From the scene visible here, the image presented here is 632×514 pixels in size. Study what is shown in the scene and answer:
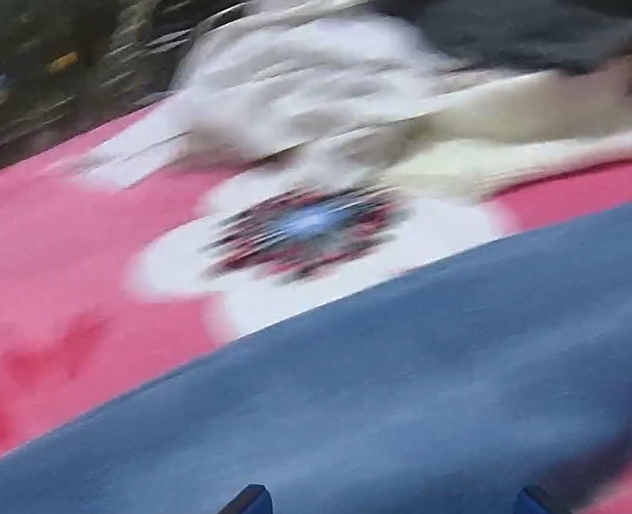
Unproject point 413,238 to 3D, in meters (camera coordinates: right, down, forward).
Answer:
(0.056, -0.011, 0.336)

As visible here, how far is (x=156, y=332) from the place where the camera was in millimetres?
306

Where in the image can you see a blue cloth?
[404, 390]

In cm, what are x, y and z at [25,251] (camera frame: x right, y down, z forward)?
(-24.4, -1.3, 44.5)

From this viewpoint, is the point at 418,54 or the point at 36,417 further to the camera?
the point at 418,54

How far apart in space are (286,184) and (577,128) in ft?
0.733

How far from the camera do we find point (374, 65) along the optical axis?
471mm

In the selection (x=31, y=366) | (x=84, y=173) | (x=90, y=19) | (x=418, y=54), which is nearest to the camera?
(x=31, y=366)

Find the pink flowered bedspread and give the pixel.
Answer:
[25,328]

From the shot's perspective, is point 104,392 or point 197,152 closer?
point 104,392

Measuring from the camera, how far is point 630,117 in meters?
0.423

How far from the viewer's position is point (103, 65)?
203.9 centimetres

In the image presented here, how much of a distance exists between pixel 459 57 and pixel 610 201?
0.578 ft

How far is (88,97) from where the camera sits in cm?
208.2

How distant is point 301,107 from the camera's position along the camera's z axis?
46.4 cm

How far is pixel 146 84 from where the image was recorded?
6.772 ft

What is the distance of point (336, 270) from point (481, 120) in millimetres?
171

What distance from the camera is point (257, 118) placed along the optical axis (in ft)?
1.559

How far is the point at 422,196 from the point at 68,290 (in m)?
0.246
